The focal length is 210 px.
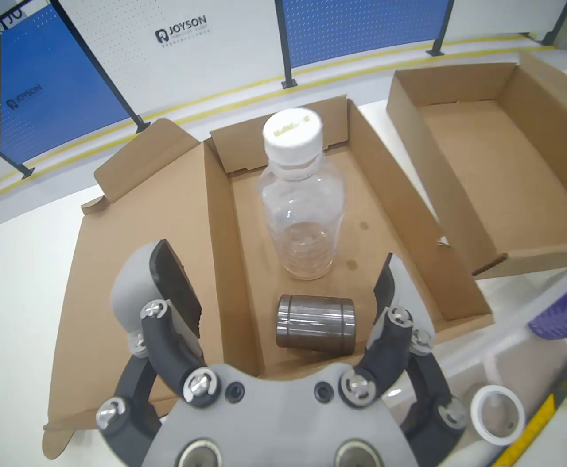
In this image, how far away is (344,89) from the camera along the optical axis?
1718 millimetres

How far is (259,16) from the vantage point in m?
1.46

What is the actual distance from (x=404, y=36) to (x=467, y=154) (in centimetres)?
231.1

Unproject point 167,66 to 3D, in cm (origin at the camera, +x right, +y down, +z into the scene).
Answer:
(-89.6, -141.5, 161.5)

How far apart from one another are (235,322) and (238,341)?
0.02 m

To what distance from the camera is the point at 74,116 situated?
5.756ft

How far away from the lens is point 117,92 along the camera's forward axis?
1682 mm

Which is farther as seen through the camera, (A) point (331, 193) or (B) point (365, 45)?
(B) point (365, 45)

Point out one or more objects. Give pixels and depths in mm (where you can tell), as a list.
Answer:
- short metal cylinder (315, 325): 186 mm
- clear plastic bottle (300, 220)

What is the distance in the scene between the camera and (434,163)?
0.24 m

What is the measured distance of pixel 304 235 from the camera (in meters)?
0.15

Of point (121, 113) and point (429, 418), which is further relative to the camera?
point (121, 113)

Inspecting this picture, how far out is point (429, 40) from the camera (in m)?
1.73

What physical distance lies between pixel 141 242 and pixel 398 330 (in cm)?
30.4

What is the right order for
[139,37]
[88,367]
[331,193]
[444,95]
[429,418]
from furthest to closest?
1. [139,37]
2. [444,95]
3. [88,367]
4. [331,193]
5. [429,418]

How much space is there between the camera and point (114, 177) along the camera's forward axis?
315mm

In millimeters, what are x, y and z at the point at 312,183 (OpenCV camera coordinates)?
(20, -35, 127)

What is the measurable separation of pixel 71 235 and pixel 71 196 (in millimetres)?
98
